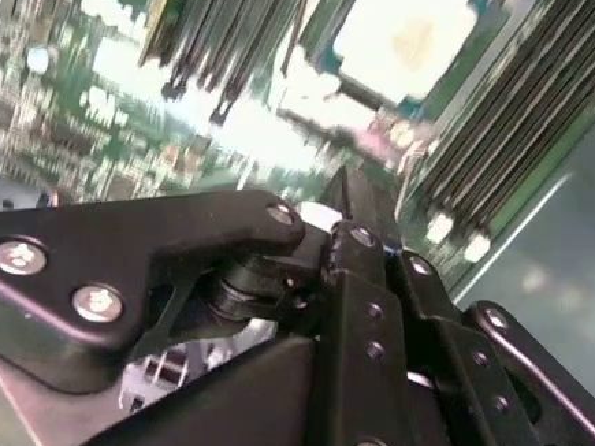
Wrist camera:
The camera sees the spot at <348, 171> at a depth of 16 centimeters.
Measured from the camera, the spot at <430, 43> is 21 centimeters away.
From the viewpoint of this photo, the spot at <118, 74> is 23 centimeters away.
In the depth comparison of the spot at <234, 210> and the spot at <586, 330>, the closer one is the spot at <234, 210>.
